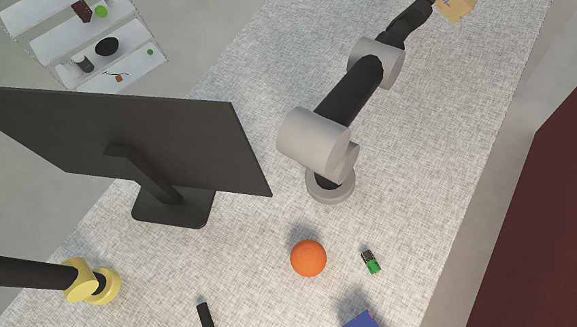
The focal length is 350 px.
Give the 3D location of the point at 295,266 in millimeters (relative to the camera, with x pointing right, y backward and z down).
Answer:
(16, -769, 226)

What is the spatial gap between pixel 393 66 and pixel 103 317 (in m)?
0.901

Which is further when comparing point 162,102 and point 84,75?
point 84,75

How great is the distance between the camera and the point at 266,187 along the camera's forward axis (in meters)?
0.773

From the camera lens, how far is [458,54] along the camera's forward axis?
105.4 cm

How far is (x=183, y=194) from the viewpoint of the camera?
0.949m

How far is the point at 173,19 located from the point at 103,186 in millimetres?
1364

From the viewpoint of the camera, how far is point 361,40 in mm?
829

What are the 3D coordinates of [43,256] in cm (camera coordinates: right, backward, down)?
(-129.5, -184.7, 49.2)

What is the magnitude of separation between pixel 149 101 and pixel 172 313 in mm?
528

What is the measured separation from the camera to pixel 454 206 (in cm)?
84.4

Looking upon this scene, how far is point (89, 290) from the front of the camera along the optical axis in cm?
77.4

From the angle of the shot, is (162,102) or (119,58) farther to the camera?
(119,58)

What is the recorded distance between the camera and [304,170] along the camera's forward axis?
37.15 inches

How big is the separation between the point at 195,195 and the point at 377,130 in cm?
53.0

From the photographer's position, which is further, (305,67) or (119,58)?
(119,58)

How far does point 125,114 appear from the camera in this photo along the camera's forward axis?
59.2 centimetres

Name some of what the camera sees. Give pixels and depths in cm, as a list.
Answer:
- monitor (140, 146): 70.2 cm
- battery (371, 261): 78.5 cm
